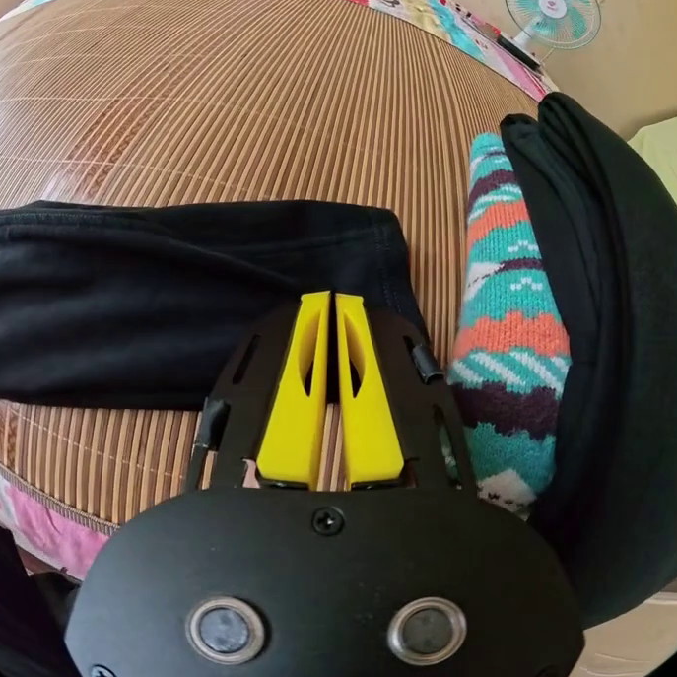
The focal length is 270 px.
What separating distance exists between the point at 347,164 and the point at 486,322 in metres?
0.159

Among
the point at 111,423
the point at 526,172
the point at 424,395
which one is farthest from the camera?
the point at 526,172

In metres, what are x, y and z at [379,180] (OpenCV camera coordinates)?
(0.036, -0.128, 0.201)

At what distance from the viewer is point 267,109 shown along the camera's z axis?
0.177 meters

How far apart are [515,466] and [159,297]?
0.676ft

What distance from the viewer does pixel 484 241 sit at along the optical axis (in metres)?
0.179

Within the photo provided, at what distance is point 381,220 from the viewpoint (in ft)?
0.564

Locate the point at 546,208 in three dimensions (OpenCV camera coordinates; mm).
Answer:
(141, -82, 141)

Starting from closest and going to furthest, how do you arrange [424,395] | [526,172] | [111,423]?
[424,395], [111,423], [526,172]

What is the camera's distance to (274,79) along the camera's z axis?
184 millimetres

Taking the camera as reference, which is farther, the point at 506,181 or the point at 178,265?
the point at 506,181

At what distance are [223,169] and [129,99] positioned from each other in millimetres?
138

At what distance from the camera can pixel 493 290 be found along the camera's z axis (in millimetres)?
159

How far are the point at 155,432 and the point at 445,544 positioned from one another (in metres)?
0.141

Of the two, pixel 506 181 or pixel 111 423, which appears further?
pixel 506 181

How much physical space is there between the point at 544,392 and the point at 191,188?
24.2cm

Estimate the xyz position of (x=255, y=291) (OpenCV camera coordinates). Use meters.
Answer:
(-0.046, -0.026, 0.146)

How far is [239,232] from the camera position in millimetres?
145

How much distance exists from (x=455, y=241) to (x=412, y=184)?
0.206 ft

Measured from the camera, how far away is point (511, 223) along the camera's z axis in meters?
0.163

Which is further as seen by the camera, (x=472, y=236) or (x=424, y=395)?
(x=472, y=236)

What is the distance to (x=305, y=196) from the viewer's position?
0.572 feet

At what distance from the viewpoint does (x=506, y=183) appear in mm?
176
